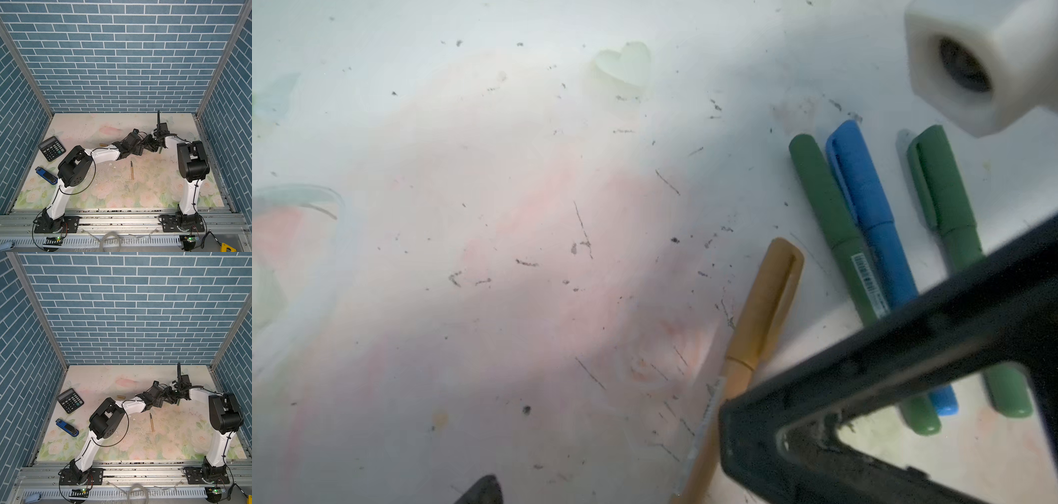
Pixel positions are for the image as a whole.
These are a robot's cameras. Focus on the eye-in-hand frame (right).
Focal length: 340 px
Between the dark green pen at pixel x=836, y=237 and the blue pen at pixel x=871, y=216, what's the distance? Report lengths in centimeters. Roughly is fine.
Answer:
My estimate is 2cm.
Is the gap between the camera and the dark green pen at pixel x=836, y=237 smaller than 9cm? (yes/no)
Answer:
no
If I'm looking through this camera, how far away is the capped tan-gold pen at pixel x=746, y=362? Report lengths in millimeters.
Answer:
Roughly 135mm.
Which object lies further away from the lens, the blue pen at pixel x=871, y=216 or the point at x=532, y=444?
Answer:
The blue pen at pixel x=871, y=216, by depth.
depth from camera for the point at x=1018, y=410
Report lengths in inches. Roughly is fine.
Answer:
That's 5in.
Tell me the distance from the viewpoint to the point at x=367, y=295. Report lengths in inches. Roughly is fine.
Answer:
It's 5in away.
